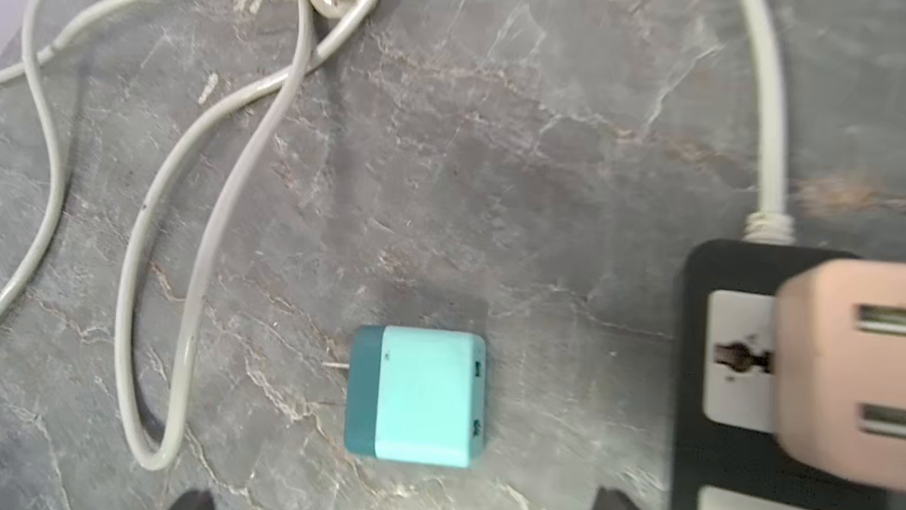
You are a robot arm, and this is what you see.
Query: If the teal plug @ x=417, y=371 is dragged toward the small USB port @ x=886, y=421, which side of the teal plug @ x=417, y=371 trails, left or right?
(A) right (B) left
Result: B
Query: Which would a tape measure from the camera show a smaller reading for, the small USB port @ x=886, y=421 or the teal plug @ x=417, y=371?
(A) the teal plug (B) the small USB port
Result: B
Query: Using a heat-style depth colormap where near is light and far is dark, would the small USB port @ x=886, y=421 or the teal plug @ x=417, y=371 be the darker patch? Choose the teal plug @ x=417, y=371 or the small USB port @ x=886, y=421.
(A) the small USB port (B) the teal plug
Result: B
Query: Should I advise someone starting from the small USB port @ x=886, y=421 to search to the left in the image for the teal plug @ x=417, y=371?
(A) yes (B) no
Result: A
